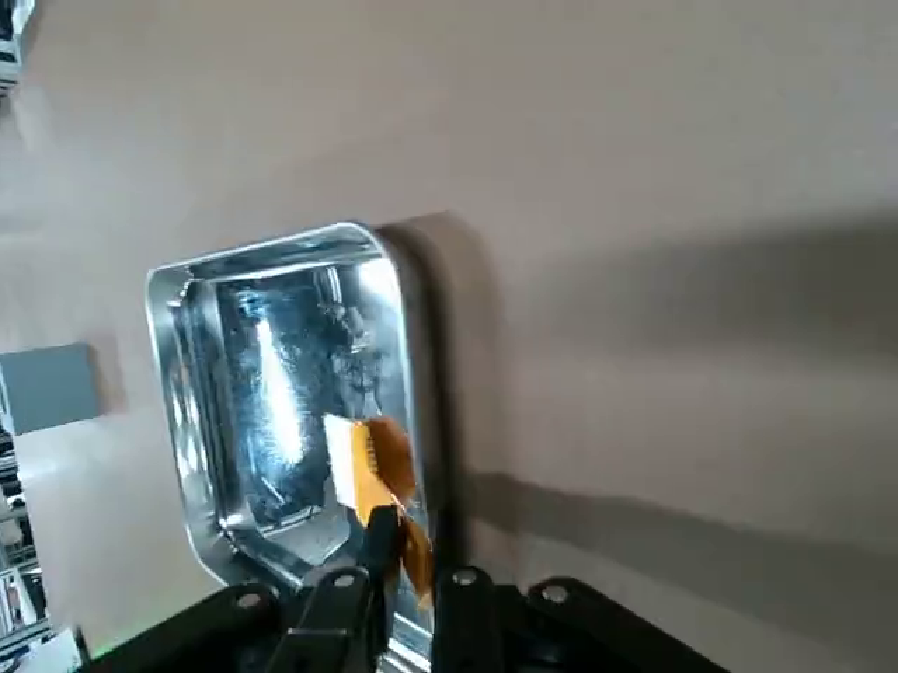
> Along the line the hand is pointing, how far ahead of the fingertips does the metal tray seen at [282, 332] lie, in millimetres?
131
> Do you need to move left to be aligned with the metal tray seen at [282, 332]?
Yes.
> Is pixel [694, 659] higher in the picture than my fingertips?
No.
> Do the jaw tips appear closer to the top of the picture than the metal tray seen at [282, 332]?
No.
